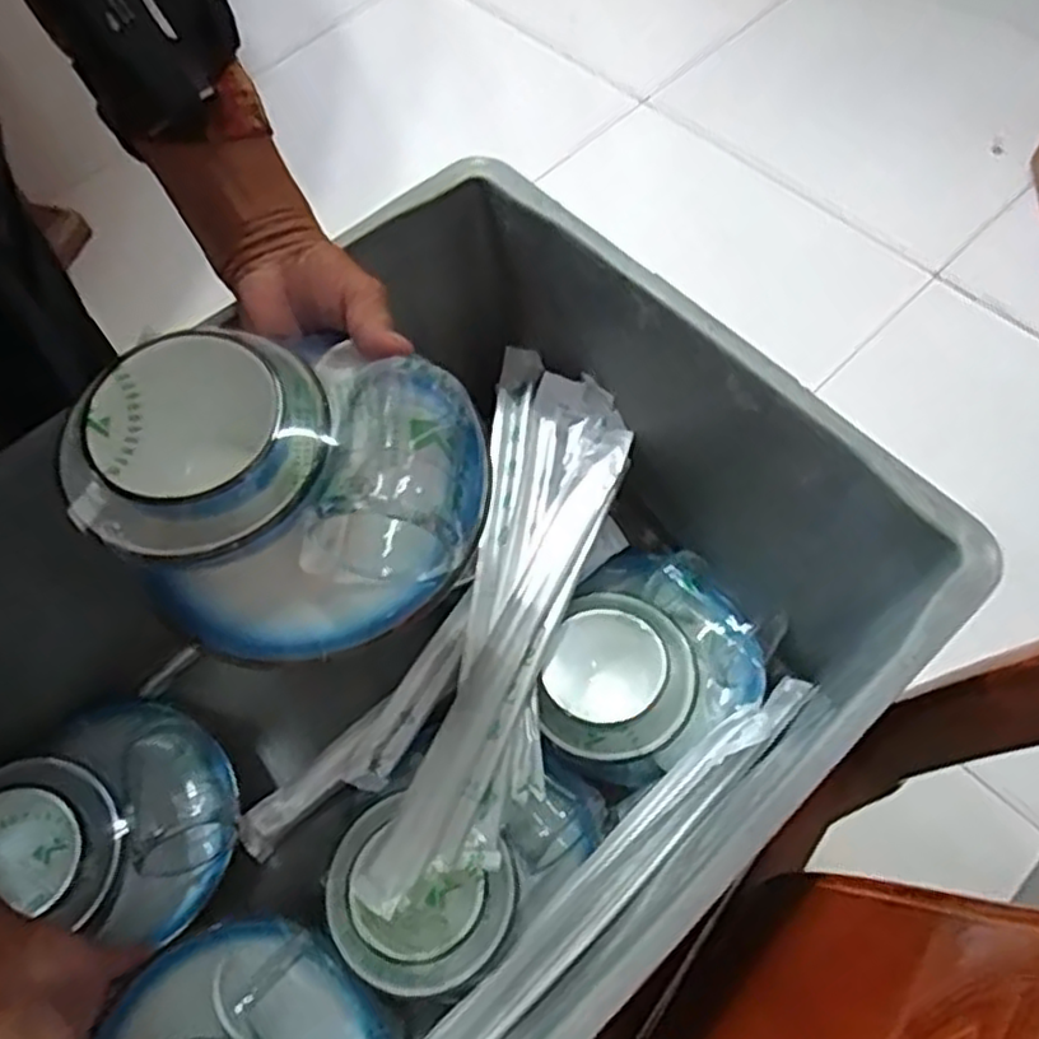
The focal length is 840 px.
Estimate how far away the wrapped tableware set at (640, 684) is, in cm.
53.4
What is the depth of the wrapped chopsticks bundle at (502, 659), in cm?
51.7
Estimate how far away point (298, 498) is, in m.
0.312
